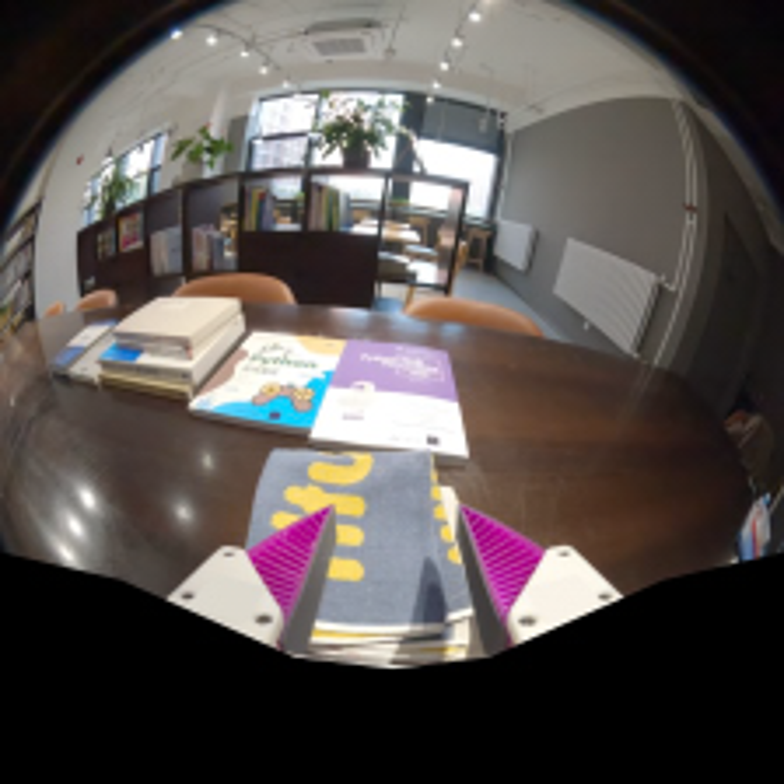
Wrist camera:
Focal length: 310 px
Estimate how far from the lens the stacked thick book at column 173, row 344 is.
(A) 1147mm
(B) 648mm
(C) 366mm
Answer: (C) 366mm
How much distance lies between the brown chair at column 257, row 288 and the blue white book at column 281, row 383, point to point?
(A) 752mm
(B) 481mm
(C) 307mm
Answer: (B) 481mm
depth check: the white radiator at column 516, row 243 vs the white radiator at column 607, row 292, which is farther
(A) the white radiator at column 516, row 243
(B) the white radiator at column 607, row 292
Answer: (A) the white radiator at column 516, row 243
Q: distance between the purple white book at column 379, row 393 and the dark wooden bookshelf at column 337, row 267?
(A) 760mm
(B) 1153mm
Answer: (B) 1153mm
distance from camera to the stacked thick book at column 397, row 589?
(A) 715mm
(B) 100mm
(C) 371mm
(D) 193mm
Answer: (D) 193mm
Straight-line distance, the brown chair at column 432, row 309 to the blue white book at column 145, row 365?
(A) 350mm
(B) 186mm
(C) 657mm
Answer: (C) 657mm
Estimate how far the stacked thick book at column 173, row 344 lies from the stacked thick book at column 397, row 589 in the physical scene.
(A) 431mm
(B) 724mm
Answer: (A) 431mm
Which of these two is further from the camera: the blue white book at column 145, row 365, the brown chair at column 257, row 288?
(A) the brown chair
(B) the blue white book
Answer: (A) the brown chair
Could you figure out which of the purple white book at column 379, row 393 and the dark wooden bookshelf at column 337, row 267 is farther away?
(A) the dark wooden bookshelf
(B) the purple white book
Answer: (A) the dark wooden bookshelf
